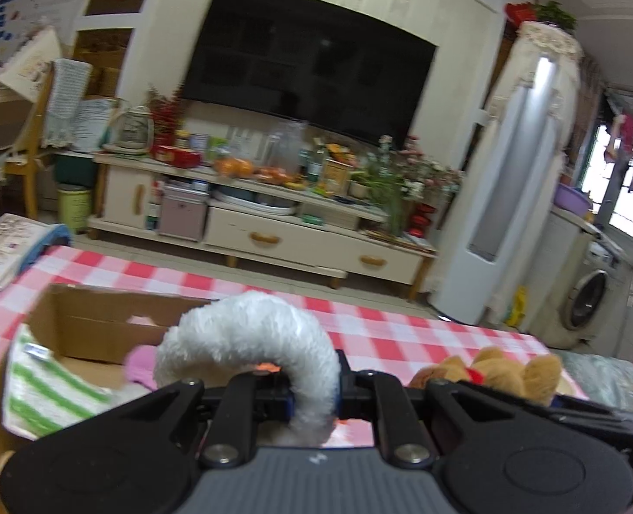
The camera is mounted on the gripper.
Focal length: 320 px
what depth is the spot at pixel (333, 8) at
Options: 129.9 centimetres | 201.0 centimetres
129.9 centimetres
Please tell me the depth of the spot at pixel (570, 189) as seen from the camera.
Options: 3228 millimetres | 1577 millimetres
1577 millimetres
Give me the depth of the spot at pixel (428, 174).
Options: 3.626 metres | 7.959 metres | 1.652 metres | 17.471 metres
1.652 metres
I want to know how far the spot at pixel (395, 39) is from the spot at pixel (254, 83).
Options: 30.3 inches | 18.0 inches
30.3 inches
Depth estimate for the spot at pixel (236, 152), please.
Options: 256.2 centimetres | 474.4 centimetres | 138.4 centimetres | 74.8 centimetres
138.4 centimetres
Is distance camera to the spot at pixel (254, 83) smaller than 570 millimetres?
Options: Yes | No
No
